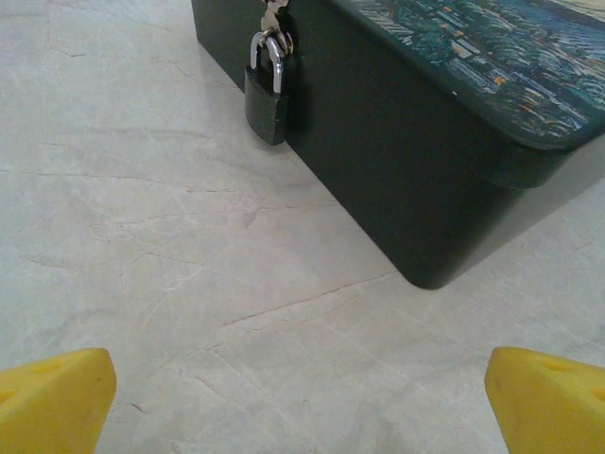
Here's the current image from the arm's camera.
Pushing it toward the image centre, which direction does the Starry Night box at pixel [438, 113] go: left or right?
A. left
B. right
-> A.
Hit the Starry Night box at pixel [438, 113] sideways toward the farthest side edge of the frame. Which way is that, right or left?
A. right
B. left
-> B.
